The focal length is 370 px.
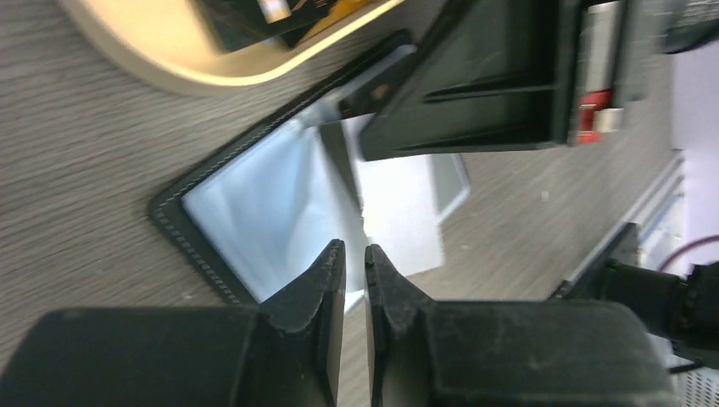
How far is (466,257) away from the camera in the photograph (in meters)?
0.25

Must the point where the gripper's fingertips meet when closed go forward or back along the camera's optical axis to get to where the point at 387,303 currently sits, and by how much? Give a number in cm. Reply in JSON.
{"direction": "back", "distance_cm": 6.5}

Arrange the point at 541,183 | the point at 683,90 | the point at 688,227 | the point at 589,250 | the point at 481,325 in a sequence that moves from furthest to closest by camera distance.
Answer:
the point at 688,227 → the point at 683,90 → the point at 589,250 → the point at 541,183 → the point at 481,325

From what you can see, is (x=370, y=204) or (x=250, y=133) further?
(x=370, y=204)

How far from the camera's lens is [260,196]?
0.15 metres

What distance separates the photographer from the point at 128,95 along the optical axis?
0.416 feet

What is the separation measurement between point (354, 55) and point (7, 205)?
14.7 centimetres

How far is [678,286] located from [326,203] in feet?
1.19

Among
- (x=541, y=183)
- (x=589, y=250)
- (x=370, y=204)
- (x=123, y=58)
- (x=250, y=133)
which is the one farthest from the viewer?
(x=589, y=250)

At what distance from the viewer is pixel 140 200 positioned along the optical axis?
0.435 feet

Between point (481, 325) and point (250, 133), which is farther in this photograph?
point (250, 133)

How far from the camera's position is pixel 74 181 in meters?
0.12

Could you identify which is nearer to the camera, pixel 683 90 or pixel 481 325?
pixel 481 325

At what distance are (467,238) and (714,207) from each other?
1.799 feet

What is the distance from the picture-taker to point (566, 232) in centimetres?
34.4

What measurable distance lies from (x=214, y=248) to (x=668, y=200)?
2.095 feet

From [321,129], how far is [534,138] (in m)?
0.09

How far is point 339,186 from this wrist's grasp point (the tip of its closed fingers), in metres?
0.03

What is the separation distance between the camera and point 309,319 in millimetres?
71

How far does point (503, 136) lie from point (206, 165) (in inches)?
4.66

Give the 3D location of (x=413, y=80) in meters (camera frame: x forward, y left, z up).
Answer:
(0.142, -0.021, 0.048)

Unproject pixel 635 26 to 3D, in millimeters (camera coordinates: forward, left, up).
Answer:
(115, -88, 57)

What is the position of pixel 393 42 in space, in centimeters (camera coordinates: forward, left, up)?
(19.0, -1.8, 8.5)

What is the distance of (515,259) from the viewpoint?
0.29 m

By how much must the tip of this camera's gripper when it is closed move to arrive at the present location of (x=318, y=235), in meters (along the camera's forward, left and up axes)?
(0.020, 0.016, 0.004)

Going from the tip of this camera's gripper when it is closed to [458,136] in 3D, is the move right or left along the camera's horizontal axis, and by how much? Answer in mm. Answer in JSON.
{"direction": "right", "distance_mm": 44}

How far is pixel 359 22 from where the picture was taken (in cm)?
12.9
